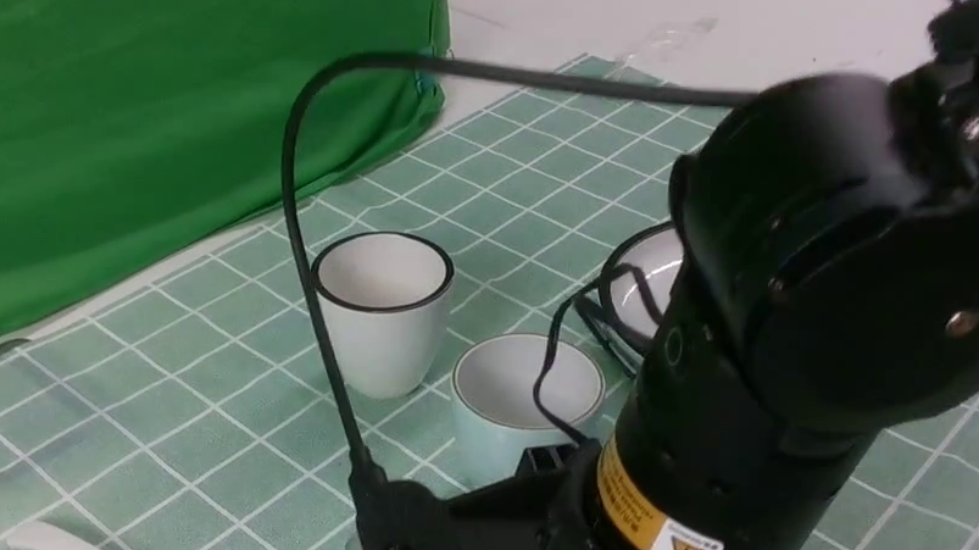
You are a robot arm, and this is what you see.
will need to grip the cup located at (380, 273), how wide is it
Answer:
66 mm
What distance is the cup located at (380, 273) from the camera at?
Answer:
614 mm
